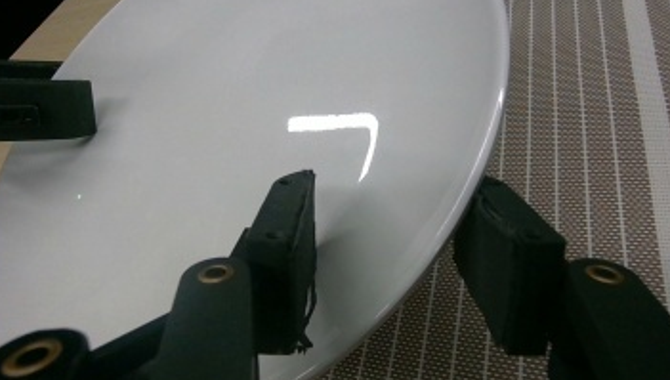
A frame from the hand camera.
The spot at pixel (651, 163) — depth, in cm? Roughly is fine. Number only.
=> 18
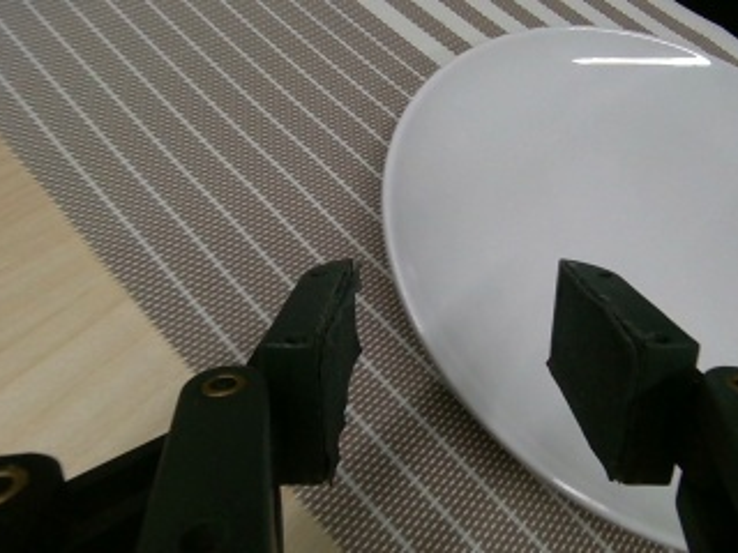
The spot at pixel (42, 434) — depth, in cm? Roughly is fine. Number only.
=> 14
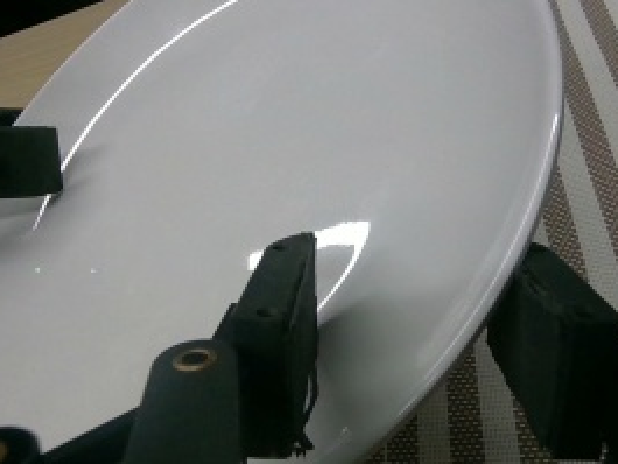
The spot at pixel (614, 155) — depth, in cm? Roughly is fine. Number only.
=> 21
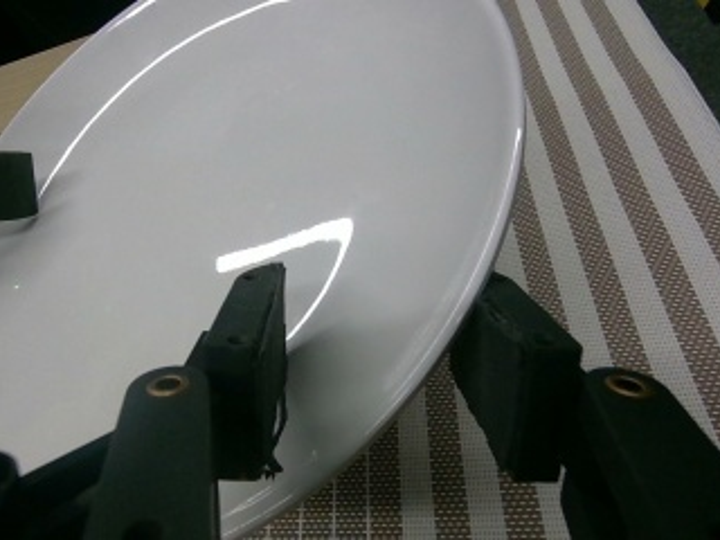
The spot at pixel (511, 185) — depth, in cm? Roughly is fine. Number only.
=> 9
